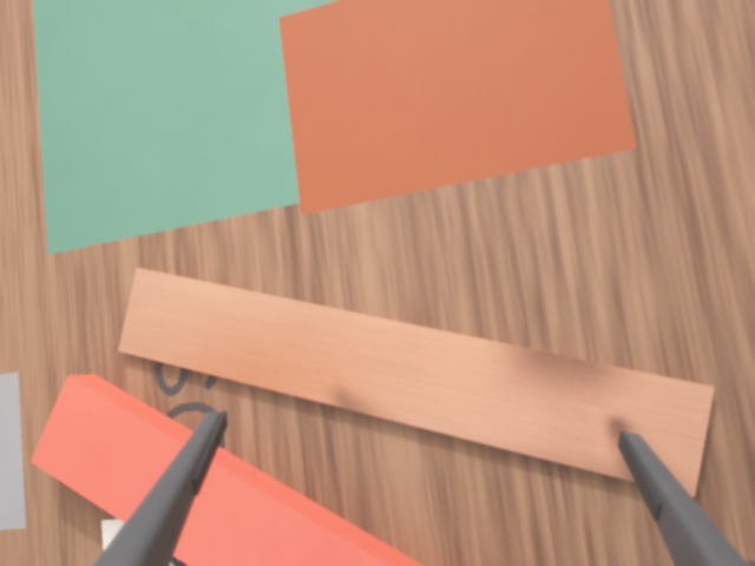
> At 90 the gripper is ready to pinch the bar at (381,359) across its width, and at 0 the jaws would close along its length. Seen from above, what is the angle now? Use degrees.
9°
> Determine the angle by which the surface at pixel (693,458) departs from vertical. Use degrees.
90°
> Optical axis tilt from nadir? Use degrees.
17°
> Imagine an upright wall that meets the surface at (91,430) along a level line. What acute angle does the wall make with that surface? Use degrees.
90°
